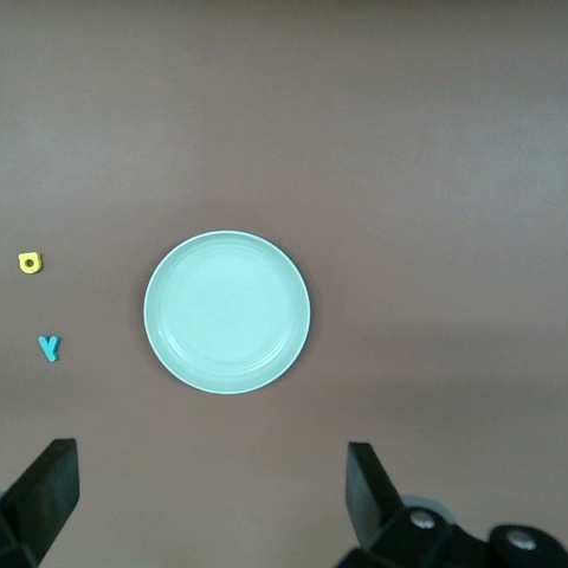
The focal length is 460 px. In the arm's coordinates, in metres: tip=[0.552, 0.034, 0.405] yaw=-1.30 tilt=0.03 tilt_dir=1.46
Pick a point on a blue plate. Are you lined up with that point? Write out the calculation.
Blue plate: pixel (226, 302)
Spot straight below the gripper: (244, 300)
Offset right in the image ≈ -0.022 m
Offset up in the image ≈ -0.002 m
Image right, in the arm's axes = (cos(yaw), sin(yaw)) = (cos(-1.30), sin(-1.30)) = (0.267, -0.964)
Image up, in the arm's axes = (-sin(yaw), cos(yaw)) = (0.964, 0.267)
Move = offset right × image right + offset up × image up = -0.022 × (0.267, -0.964) + (-0.002) × (0.964, 0.267) = (-0.008, 0.021) m
Target = tip + move = (0.552, 0.034) + (-0.008, 0.021) = (0.544, 0.055) m
Distance to move = √((-0.008)² + 0.021²) = 0.022 m
Lined up (within 0.02 m)? 0.022 ≥ 0.02, so no
